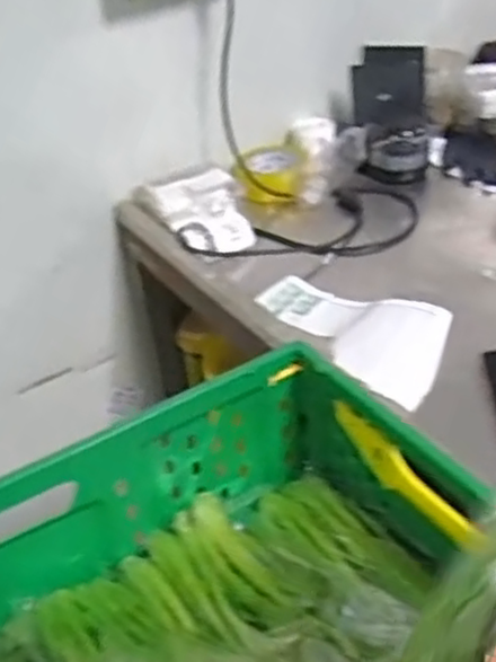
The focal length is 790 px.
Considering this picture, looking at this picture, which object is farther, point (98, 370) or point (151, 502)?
point (98, 370)

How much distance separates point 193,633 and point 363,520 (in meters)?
0.189

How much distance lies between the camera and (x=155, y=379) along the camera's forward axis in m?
1.325

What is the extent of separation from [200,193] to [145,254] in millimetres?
117

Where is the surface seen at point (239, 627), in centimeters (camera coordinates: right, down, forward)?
(-0.6, 21.4, 56.7)

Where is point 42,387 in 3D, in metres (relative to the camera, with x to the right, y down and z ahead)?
(-0.316, 0.087, 1.223)

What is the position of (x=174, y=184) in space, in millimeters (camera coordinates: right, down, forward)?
(-104, -206, 1119)

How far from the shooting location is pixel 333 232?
110.1cm

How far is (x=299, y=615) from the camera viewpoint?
59.2 cm

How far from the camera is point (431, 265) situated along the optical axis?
98.8 cm

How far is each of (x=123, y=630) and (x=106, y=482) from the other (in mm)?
118

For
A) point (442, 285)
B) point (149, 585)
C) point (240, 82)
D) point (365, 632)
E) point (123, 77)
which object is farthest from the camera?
point (240, 82)

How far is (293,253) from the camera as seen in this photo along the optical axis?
1013 mm

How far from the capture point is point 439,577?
61.6cm

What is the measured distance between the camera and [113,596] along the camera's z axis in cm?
66.0

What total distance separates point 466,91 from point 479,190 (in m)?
0.202

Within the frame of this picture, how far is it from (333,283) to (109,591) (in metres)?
0.468

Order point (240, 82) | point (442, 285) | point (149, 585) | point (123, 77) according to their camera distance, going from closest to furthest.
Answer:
1. point (149, 585)
2. point (442, 285)
3. point (123, 77)
4. point (240, 82)

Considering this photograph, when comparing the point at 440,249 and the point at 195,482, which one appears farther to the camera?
the point at 440,249

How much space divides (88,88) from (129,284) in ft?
0.973

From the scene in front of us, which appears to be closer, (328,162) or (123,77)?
(123,77)

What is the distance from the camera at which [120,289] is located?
122.5 centimetres

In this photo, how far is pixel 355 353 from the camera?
828 millimetres
